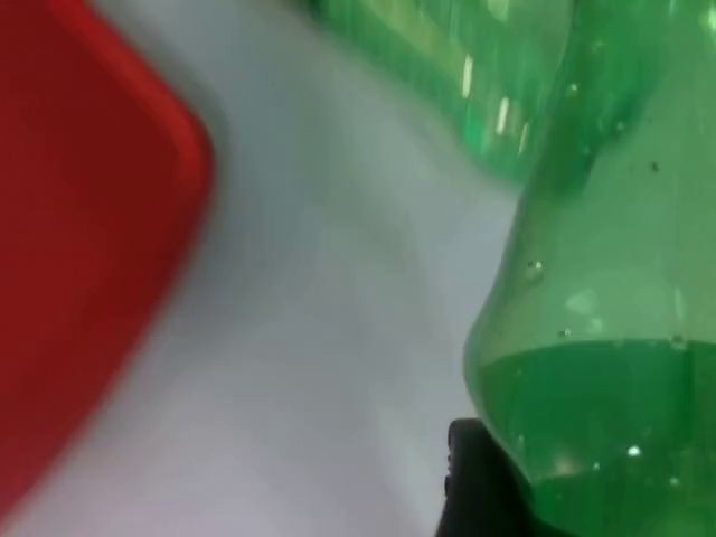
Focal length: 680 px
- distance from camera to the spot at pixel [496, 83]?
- 9.8in
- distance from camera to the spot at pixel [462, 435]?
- 4.4in
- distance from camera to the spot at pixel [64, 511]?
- 10.4in
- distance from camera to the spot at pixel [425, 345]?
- 10.2in
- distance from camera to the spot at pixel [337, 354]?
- 10.3in
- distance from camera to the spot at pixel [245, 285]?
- 10.2in
